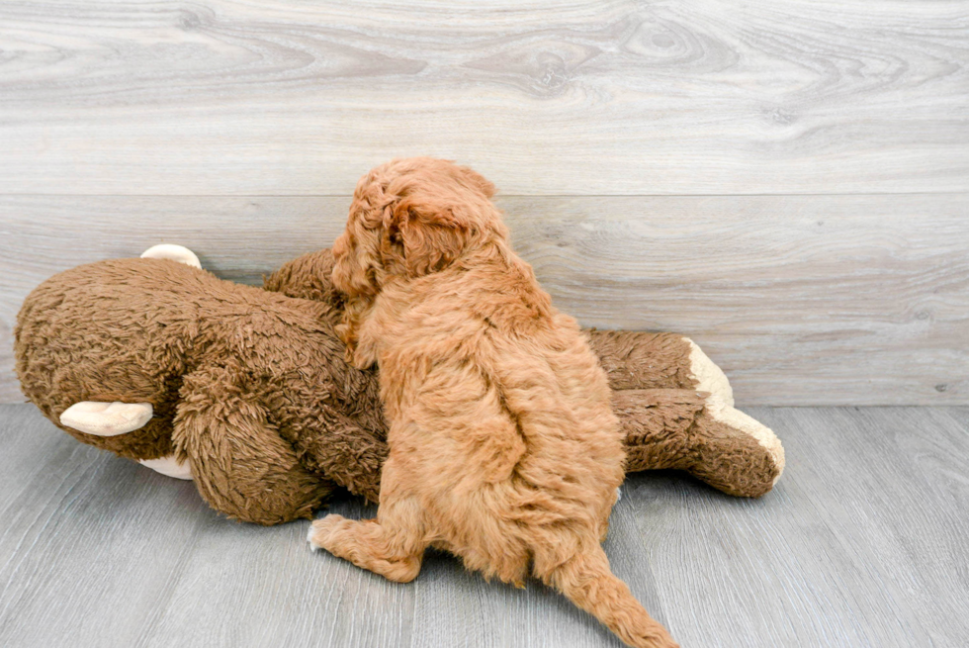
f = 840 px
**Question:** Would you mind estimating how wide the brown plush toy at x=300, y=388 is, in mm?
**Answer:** Around 195 mm across.

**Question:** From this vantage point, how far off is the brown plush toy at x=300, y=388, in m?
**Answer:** The brown plush toy at x=300, y=388 sits about 0.600 m away.

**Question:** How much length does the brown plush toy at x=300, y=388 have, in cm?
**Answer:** 56.0 cm end to end.

